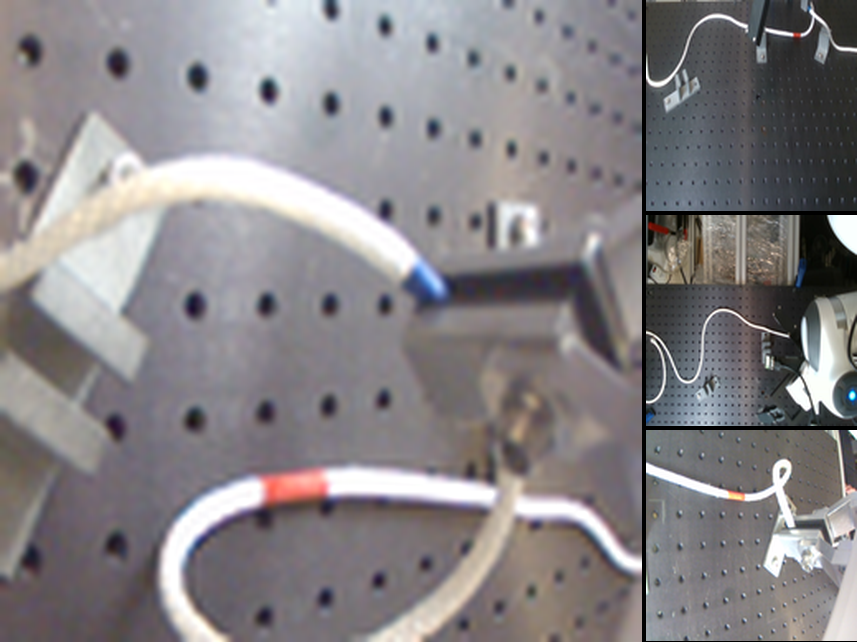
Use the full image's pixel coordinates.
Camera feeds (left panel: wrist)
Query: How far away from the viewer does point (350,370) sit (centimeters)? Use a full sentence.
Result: The distance from the camera to point (350,370) is 23.4 cm.
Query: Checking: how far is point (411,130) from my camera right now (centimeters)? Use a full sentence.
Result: Point (411,130) sits 24.9 cm from the camera.
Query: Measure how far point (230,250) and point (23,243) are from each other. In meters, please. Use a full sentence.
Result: A straight line from point (230,250) to point (23,243) would be 0.078 m long.
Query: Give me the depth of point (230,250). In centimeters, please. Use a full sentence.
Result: The z-distance from the camera to point (230,250) is 20.3 cm.
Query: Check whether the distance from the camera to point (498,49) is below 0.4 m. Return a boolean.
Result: True
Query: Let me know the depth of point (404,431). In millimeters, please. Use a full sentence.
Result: Point (404,431) is at a depth of 251 mm.
